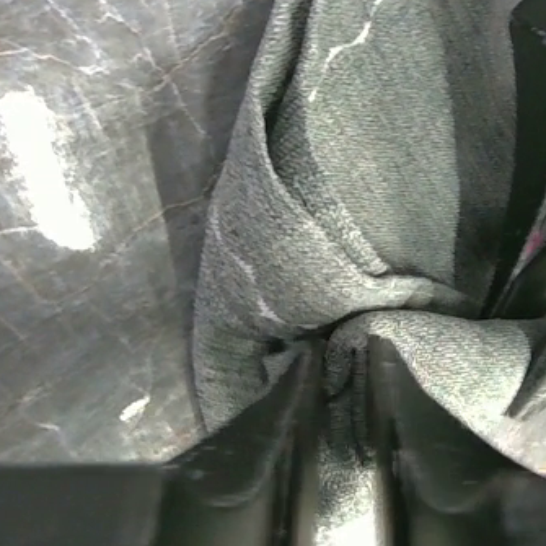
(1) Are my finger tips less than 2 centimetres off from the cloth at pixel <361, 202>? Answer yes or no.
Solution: no
